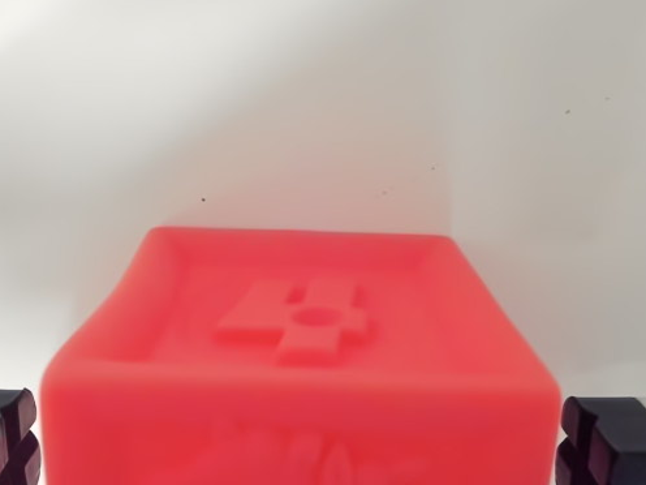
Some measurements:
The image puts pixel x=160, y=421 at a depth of 2.7 in.
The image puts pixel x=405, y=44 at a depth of 4.1 in.
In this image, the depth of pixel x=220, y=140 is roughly 4.3 in.
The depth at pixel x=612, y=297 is 4.7 in.
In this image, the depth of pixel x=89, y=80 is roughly 4.2 in.
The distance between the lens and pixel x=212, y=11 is 4.1 in.
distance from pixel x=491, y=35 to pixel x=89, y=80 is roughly 2.5 in
